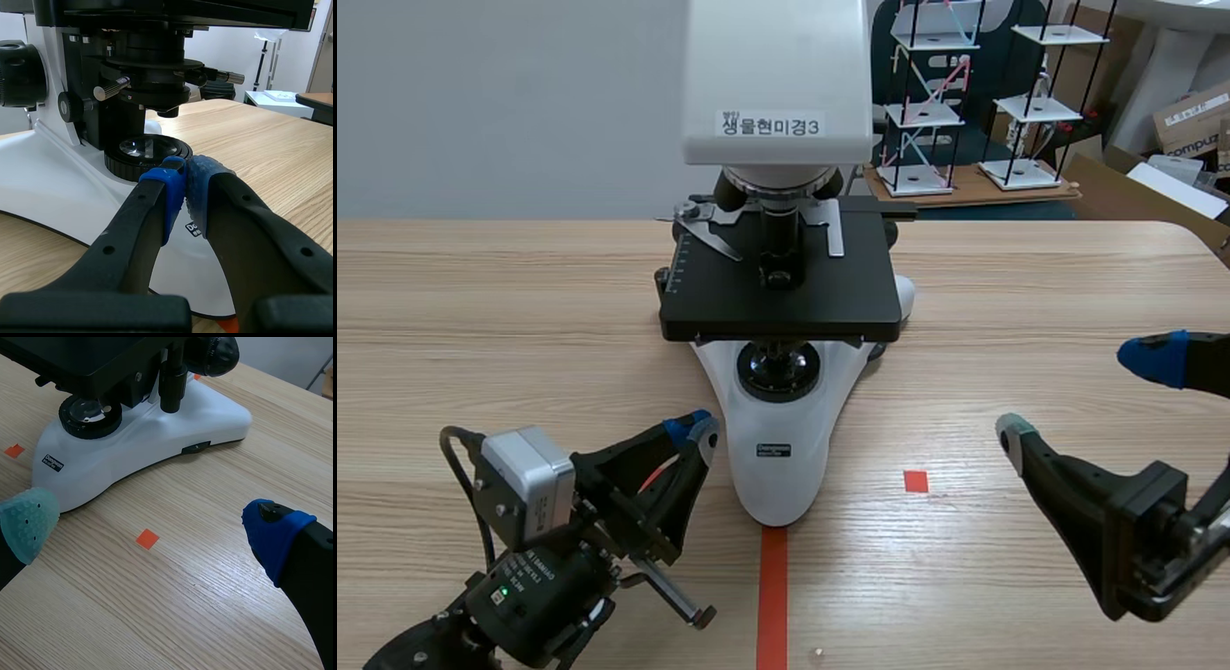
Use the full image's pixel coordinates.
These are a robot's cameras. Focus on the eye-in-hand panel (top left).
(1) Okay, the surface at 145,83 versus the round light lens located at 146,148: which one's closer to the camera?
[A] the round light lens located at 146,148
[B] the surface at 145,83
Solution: [B] the surface at 145,83
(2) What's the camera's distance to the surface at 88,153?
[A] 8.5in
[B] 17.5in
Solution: [A] 8.5in
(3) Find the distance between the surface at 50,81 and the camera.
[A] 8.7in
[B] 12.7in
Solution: [A] 8.7in
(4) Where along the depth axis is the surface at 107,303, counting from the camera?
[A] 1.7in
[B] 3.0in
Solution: [A] 1.7in
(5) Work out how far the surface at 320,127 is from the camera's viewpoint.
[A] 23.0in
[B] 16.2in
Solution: [A] 23.0in
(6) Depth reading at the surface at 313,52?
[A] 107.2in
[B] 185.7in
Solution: [A] 107.2in
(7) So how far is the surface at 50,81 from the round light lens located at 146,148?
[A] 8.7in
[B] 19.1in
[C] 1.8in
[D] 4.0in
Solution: [D] 4.0in
